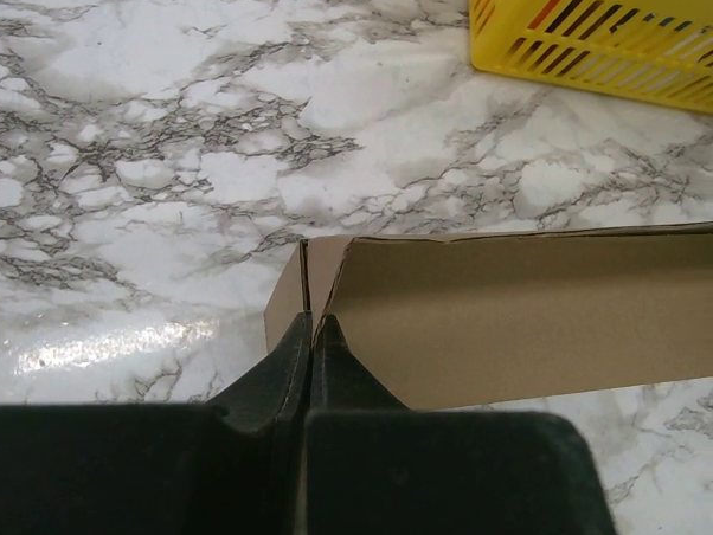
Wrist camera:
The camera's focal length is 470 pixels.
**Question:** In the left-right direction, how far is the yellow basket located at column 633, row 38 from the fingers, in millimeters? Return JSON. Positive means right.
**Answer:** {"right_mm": 234}

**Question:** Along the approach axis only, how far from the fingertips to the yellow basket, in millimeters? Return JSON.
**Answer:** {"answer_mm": 280}

